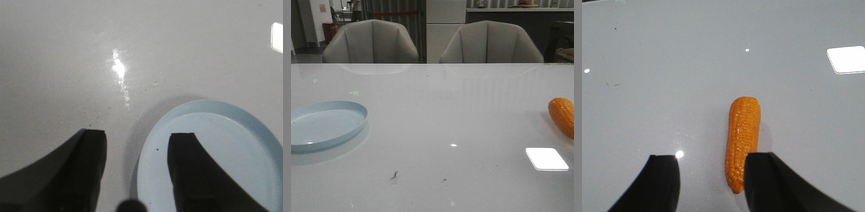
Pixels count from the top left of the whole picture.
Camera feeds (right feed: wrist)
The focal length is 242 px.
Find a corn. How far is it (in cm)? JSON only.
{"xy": [742, 141], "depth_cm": 30.0}
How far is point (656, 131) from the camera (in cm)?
38.3
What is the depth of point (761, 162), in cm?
10.3
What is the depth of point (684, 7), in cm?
64.5
